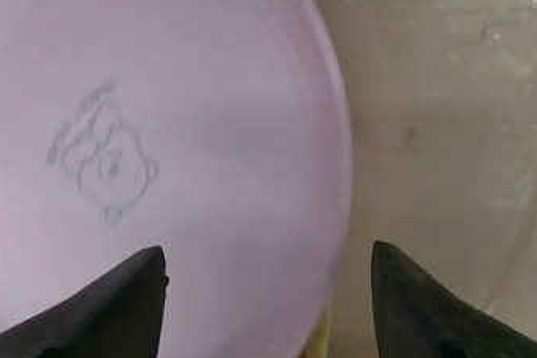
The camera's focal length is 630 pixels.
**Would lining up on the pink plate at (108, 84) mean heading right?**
no

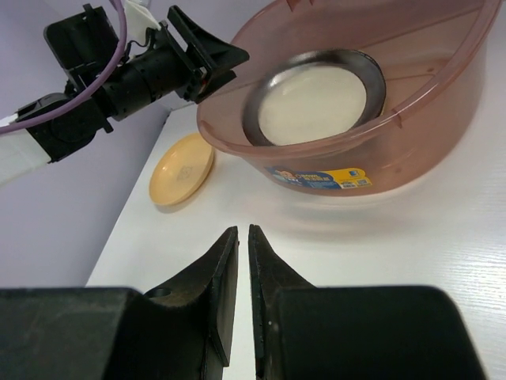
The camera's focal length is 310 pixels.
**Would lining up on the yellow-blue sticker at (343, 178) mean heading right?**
yes

